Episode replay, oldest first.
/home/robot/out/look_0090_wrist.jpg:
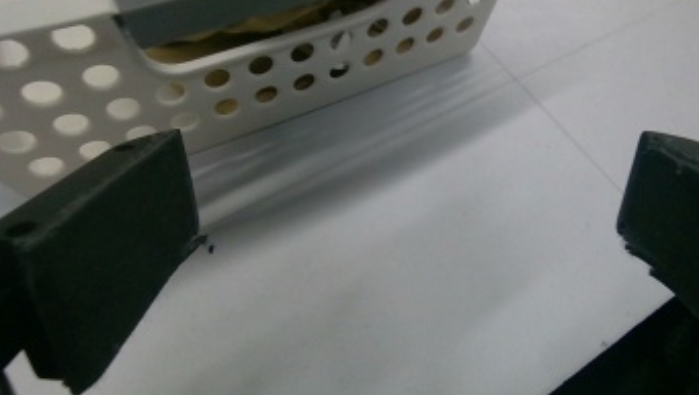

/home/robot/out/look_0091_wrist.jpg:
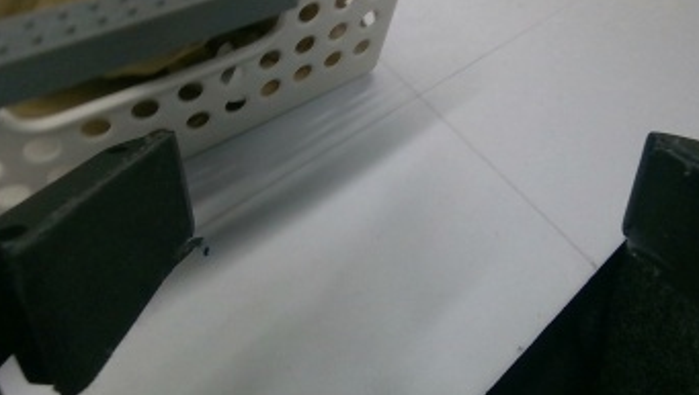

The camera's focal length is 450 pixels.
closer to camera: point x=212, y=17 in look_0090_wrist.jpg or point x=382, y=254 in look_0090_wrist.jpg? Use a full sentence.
Of point x=212, y=17 in look_0090_wrist.jpg and point x=382, y=254 in look_0090_wrist.jpg, nearest the camera position is point x=212, y=17 in look_0090_wrist.jpg.

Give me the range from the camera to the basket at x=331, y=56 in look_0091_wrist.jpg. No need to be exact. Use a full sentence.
The z-distance from the camera to the basket at x=331, y=56 in look_0091_wrist.jpg is 19cm.

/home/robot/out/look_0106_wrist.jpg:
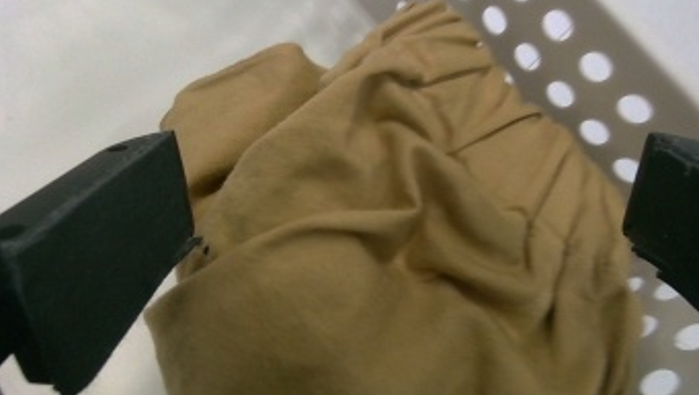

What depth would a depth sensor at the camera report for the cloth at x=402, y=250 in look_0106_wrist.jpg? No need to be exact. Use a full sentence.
From where the picture was taken, the cloth at x=402, y=250 in look_0106_wrist.jpg is about 10cm away.

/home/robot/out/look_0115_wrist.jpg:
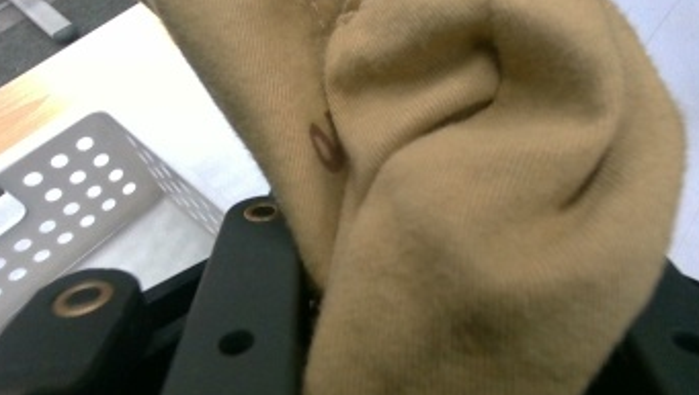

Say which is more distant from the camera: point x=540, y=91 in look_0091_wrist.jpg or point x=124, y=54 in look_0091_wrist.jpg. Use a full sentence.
Of point x=540, y=91 in look_0091_wrist.jpg and point x=124, y=54 in look_0091_wrist.jpg, the more distant from the viewpoint is point x=540, y=91 in look_0091_wrist.jpg.

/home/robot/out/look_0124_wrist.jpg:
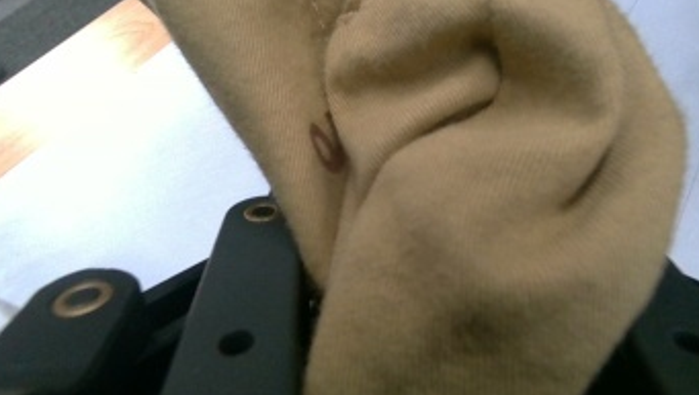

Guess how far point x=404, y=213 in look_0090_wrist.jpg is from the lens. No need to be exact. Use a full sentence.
Point x=404, y=213 in look_0090_wrist.jpg lies at roughly 17cm from the camera.

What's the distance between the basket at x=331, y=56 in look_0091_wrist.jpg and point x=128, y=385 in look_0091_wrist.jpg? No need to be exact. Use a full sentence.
As the crow flies, the basket at x=331, y=56 in look_0091_wrist.jpg to point x=128, y=385 in look_0091_wrist.jpg is 14cm.

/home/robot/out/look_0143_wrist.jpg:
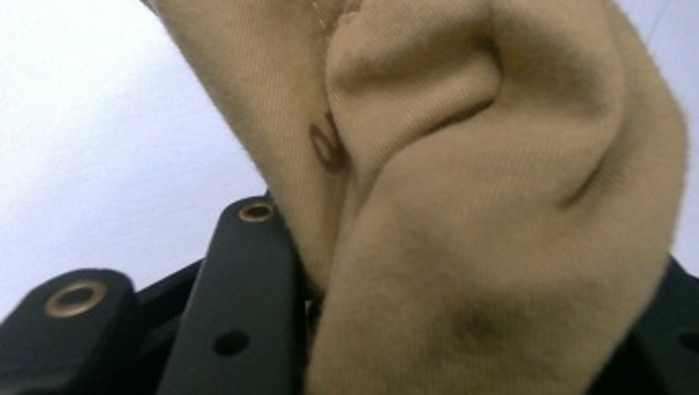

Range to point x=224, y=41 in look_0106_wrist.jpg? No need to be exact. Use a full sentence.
The range from the camera to point x=224, y=41 in look_0106_wrist.jpg is 18cm.

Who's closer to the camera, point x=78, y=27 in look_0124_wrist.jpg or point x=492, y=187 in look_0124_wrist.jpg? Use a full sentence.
Measured from the camera, the closer of point x=78, y=27 in look_0124_wrist.jpg and point x=492, y=187 in look_0124_wrist.jpg is point x=492, y=187 in look_0124_wrist.jpg.

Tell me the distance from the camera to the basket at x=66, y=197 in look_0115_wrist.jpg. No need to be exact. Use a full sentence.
The estimated depth of the basket at x=66, y=197 in look_0115_wrist.jpg from the camera is 26cm.

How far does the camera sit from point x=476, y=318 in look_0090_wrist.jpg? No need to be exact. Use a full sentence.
The estimated depth of point x=476, y=318 in look_0090_wrist.jpg from the camera is 15cm.

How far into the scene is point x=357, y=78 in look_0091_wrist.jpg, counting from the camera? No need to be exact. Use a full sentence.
The depth of point x=357, y=78 in look_0091_wrist.jpg is 21cm.

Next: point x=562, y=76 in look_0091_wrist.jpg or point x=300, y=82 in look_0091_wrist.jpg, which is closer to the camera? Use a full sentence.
The nearer to the camera, of point x=562, y=76 in look_0091_wrist.jpg and point x=300, y=82 in look_0091_wrist.jpg, is point x=300, y=82 in look_0091_wrist.jpg.

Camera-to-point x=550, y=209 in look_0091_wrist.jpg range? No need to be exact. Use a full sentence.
In camera coordinates, point x=550, y=209 in look_0091_wrist.jpg has a depth of 19cm.

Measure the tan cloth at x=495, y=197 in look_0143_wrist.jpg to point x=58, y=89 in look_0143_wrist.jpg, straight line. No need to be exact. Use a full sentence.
The distance of the tan cloth at x=495, y=197 in look_0143_wrist.jpg from point x=58, y=89 in look_0143_wrist.jpg is about 23cm.

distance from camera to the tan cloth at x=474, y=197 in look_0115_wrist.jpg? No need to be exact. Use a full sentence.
The range from the camera to the tan cloth at x=474, y=197 in look_0115_wrist.jpg is 6cm.

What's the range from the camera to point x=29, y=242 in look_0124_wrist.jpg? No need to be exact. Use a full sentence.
Seen from the camera, point x=29, y=242 in look_0124_wrist.jpg lies at a depth of 29cm.

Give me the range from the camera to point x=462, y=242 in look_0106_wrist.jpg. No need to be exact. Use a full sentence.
The depth of point x=462, y=242 in look_0106_wrist.jpg is 10cm.

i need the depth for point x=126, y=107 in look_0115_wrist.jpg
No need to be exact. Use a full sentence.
Measured from the camera, point x=126, y=107 in look_0115_wrist.jpg is 35cm away.

